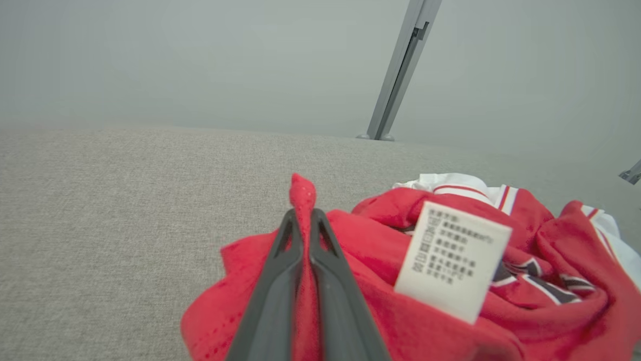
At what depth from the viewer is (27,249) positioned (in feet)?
0.52

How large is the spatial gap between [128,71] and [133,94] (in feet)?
0.16

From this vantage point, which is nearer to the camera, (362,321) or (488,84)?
(362,321)

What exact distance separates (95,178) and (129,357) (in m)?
0.17

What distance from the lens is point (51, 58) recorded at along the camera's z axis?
18.89 inches

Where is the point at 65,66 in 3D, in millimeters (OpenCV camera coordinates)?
(-499, -225, 493)

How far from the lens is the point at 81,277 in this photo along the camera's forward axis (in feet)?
0.50

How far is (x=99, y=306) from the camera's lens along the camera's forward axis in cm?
14.0

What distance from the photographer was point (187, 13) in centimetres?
48.6

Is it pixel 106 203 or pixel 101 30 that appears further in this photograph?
pixel 101 30

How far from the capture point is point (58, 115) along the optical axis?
1.765ft

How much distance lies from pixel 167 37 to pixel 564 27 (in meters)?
0.88

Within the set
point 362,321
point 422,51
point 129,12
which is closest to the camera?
point 362,321

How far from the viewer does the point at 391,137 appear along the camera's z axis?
2.382 feet

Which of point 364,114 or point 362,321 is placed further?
point 364,114

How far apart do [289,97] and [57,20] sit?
45.0cm

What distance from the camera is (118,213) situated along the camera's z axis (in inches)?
7.70

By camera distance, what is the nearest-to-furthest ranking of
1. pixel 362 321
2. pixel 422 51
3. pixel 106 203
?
pixel 362 321 < pixel 106 203 < pixel 422 51

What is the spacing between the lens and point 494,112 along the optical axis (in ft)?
2.40

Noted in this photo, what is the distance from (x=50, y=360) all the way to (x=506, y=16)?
0.85m

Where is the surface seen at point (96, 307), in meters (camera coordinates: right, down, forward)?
(-0.129, 0.073, 0.139)

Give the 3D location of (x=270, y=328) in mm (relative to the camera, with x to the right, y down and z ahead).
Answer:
(-11, 33, 57)

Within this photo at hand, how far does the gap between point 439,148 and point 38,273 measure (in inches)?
17.89
